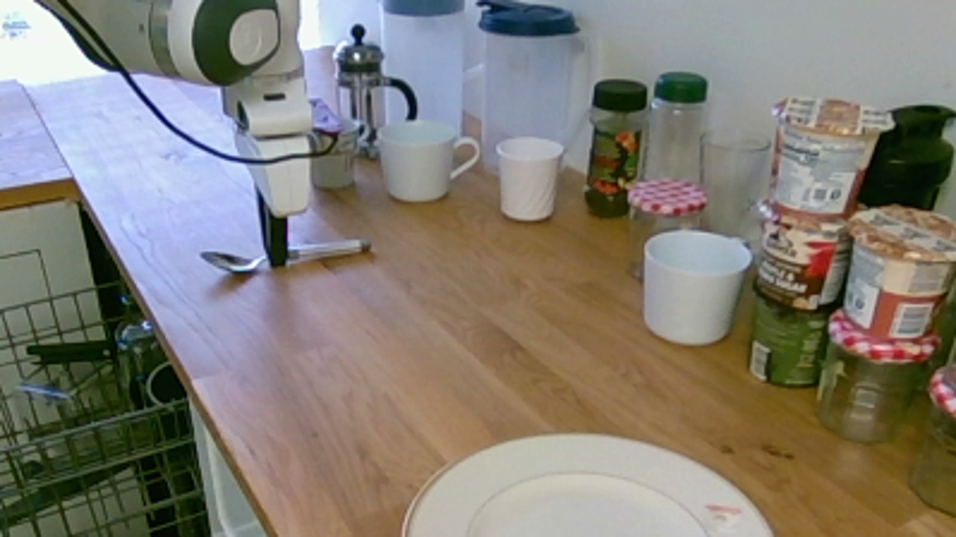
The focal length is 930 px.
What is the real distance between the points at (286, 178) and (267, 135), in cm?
4.4
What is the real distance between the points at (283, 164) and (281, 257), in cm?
15.5
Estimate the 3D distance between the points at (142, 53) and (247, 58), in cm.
9.3
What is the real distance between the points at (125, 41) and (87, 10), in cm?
4.0
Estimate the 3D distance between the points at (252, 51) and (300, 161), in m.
0.113
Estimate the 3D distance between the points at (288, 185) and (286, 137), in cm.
4.6
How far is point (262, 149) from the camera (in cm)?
89.0
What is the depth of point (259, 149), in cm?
89.0
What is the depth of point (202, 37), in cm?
78.9
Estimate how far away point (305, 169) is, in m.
0.906
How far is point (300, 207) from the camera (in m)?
0.923
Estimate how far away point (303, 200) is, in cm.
92.0
